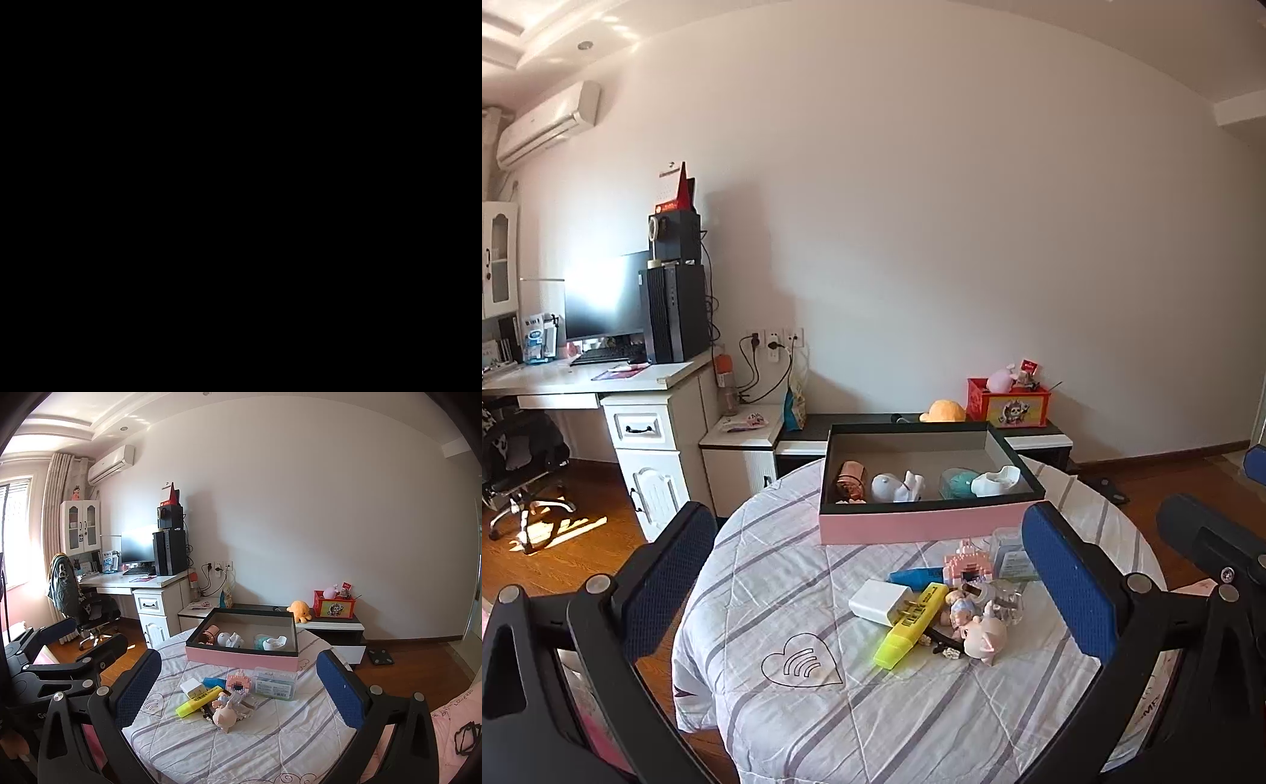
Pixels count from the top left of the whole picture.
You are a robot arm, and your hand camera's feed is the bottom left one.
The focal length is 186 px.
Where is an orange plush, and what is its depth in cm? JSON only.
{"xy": [300, 611], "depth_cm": 131.4}
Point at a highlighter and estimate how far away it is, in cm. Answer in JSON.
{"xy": [199, 702], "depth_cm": 30.5}
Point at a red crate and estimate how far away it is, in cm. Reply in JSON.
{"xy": [333, 604], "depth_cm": 132.0}
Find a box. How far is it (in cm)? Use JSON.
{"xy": [241, 659], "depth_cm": 42.8}
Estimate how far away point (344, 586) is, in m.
1.426
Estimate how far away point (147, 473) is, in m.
1.521
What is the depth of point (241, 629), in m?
0.616
